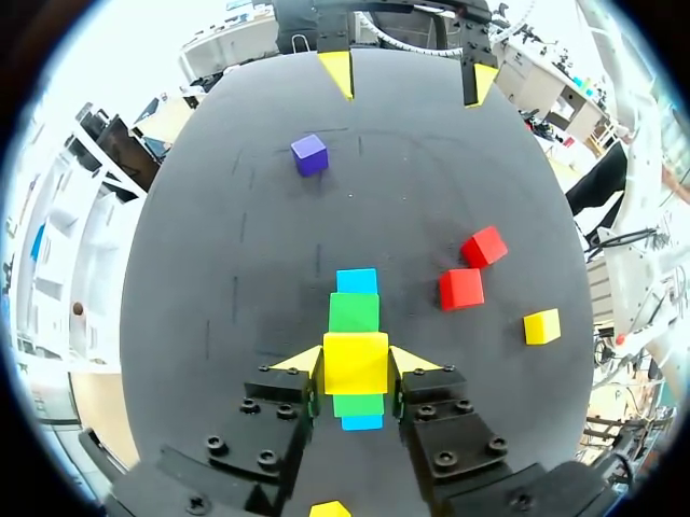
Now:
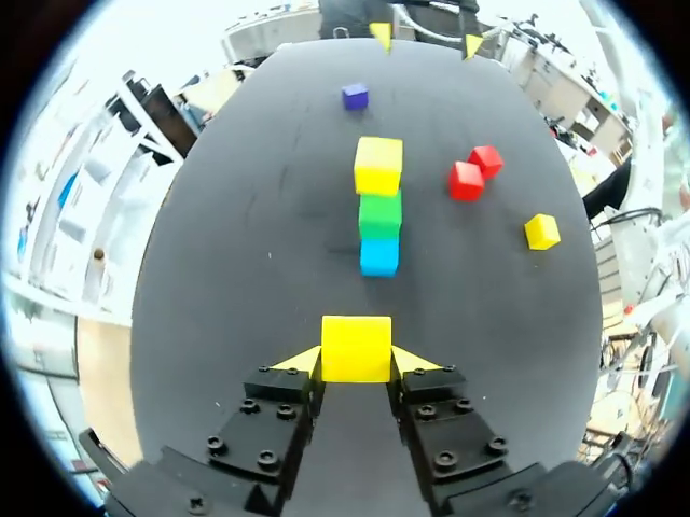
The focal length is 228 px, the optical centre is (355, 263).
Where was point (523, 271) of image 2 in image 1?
[516, 371]
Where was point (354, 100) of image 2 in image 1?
[309, 164]
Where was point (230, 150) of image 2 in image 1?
[172, 244]
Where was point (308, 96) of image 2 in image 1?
[254, 152]
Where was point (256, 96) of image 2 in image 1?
[195, 152]
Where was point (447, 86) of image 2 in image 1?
[428, 115]
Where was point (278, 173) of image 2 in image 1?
[229, 290]
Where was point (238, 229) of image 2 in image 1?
[204, 364]
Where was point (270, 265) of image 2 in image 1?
hidden
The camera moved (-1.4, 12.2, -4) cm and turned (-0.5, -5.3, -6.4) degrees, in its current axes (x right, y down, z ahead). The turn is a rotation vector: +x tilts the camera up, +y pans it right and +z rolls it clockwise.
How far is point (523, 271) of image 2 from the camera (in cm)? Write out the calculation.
In image 1: (516, 371)
Lens distortion: too large to triangulate
Depth ≈ 20.0 cm
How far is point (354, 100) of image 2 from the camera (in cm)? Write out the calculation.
In image 1: (309, 164)
Lens distortion: too large to triangulate
Depth ≈ 26.5 cm
